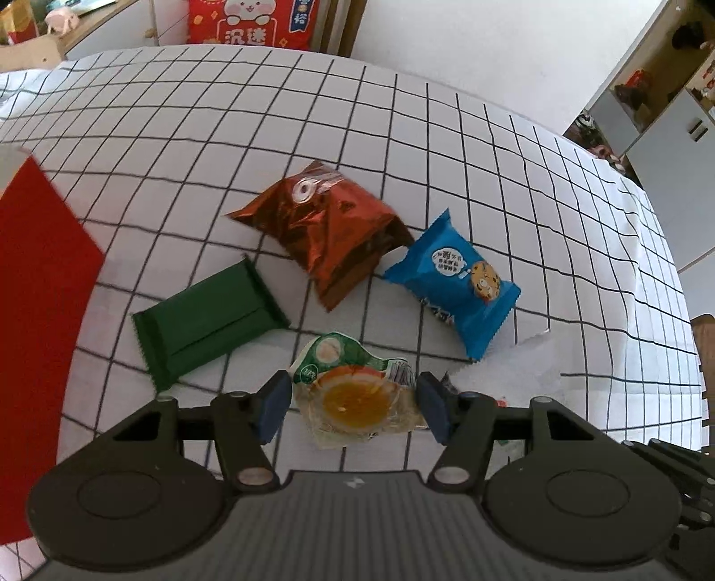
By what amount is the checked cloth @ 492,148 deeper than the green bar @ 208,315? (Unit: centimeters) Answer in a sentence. Seen from the camera, the checked cloth @ 492,148 lies further off than the green bar @ 208,315 by about 12.8 centimetres.
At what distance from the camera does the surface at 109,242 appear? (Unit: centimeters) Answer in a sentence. The depth of the surface at 109,242 is 19.4 centimetres.
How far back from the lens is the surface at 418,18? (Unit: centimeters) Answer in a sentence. Looking through the camera, the surface at 418,18 is about 68.6 centimetres away.
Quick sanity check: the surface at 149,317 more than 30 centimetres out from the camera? no
